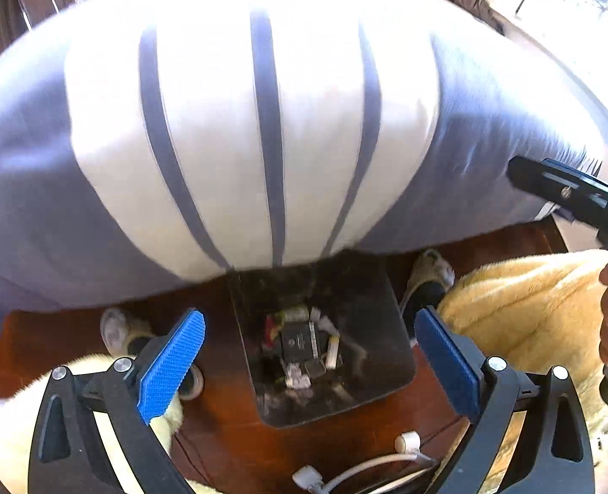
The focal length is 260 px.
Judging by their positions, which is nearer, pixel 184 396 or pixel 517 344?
pixel 517 344

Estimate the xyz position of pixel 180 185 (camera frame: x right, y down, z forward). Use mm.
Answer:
(-65, -32, 124)

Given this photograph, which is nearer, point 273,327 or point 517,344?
point 517,344

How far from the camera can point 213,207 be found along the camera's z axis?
14.6cm

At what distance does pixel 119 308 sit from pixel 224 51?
50.3cm

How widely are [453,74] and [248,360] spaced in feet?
1.020

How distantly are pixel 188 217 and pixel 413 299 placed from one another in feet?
1.601

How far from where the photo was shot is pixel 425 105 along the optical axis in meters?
0.122

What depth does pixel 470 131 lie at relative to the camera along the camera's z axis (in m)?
0.141

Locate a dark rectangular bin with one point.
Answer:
[366,311]

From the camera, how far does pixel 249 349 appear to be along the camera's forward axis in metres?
0.274

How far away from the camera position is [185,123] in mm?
100

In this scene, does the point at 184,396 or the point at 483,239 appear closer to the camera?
the point at 184,396

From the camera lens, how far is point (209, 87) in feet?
0.309

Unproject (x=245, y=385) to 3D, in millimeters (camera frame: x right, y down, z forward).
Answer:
(-111, 263, 439)

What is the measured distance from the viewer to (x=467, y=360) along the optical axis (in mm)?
66

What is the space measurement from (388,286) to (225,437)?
0.414 m

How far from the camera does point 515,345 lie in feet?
0.869
